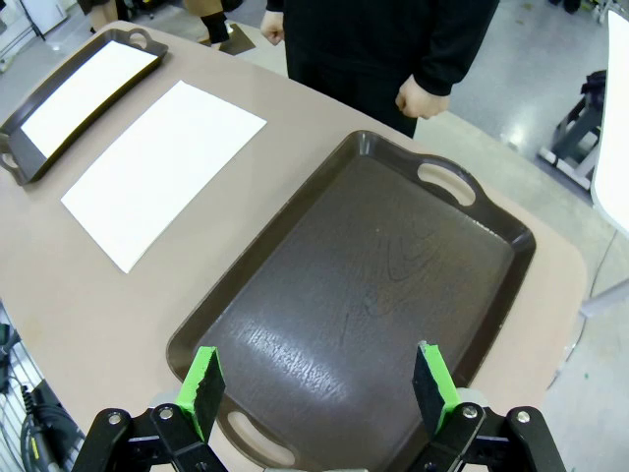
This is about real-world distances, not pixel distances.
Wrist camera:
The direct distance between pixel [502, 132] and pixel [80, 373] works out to 2040 mm.
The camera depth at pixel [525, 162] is 1608 mm.
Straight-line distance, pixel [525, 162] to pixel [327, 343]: 1738 mm.
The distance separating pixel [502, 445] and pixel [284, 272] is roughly 340 mm.
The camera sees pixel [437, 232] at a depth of 420 mm.
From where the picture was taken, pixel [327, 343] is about 372 mm away.
